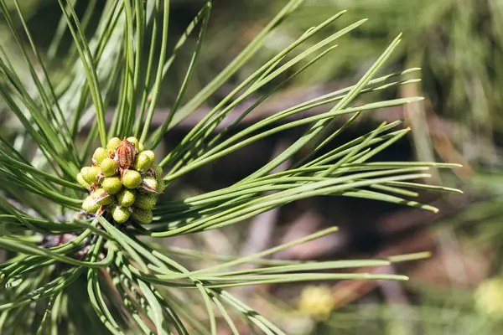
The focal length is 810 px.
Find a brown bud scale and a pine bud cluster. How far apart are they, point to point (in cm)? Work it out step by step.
Brown bud scale: pixel (125, 154), depth ≈ 27.3 cm
Pine bud cluster: pixel (122, 181), depth ≈ 27.3 cm
Difference across the image ≈ 0.9 cm
Depth difference = 27.3 − 27.3 = 0.0 cm
Distance = √(difference across the image² + depth difference²) = √(0.9² + 0.0²) = 0.9 cm
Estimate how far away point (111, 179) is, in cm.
27.2
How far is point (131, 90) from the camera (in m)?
0.292
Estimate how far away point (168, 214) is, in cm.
30.4
